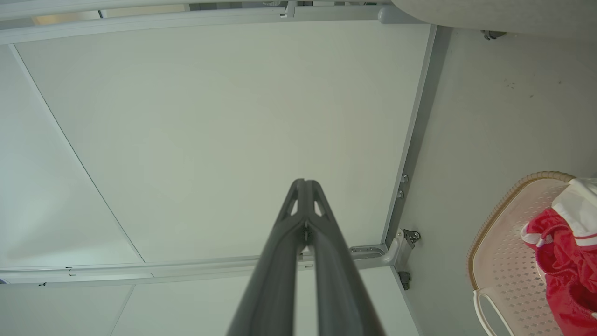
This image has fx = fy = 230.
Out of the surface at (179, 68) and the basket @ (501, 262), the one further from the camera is the surface at (179, 68).
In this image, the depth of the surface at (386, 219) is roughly 40.8 inches.
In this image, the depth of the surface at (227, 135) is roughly 30.7 inches.
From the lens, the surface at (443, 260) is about 30.2 inches away.
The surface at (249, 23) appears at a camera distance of 24.2 inches.
